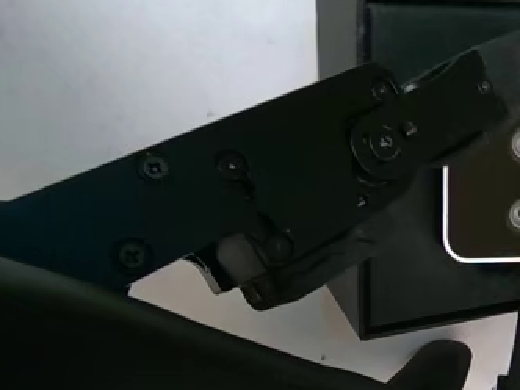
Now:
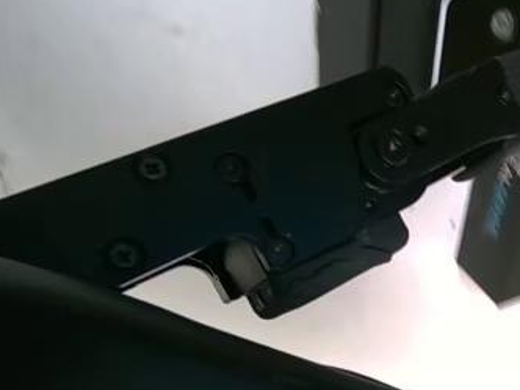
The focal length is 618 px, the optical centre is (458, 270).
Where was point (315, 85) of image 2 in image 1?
hidden
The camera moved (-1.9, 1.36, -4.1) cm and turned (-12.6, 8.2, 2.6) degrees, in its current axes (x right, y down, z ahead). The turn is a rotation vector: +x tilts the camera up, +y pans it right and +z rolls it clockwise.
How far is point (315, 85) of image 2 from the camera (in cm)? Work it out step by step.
Match in image 1: hidden, so can't triangulate
Depth ≈ 21.5 cm
